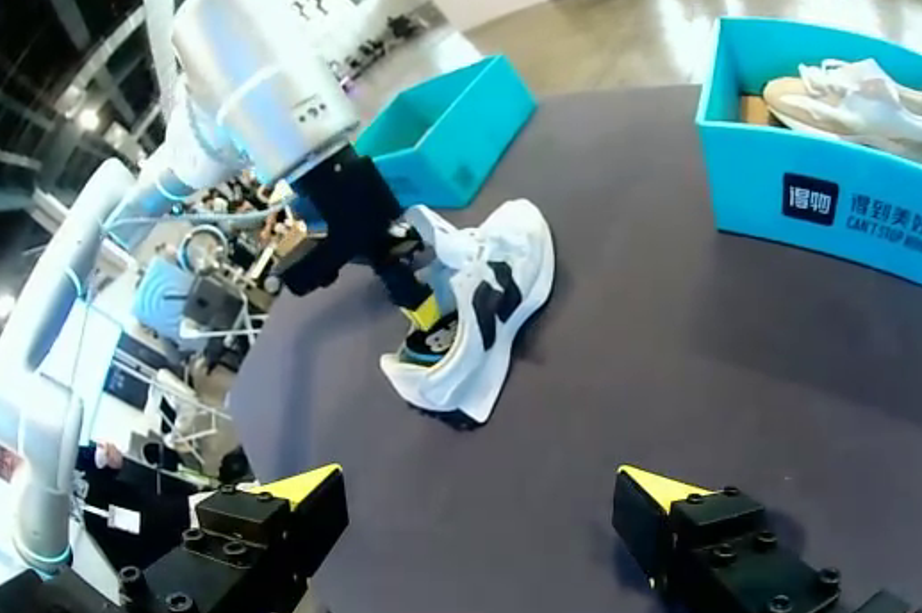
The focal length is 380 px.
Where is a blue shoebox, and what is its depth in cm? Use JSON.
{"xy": [760, 161], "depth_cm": 22.8}
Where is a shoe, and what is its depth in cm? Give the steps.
Location: (502, 262)
Edge pixels: (451, 413), (483, 224)
Size in pixels = √((483 - 451)² + (413 - 224)²) = 192 px
True size ≈ 21.1 cm
Depth = focal length · true size / size in pixels = 380 · 21.1 / 192 = 41.8 cm
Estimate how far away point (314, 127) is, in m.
0.216
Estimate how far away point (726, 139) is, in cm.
23.4
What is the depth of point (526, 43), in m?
3.048
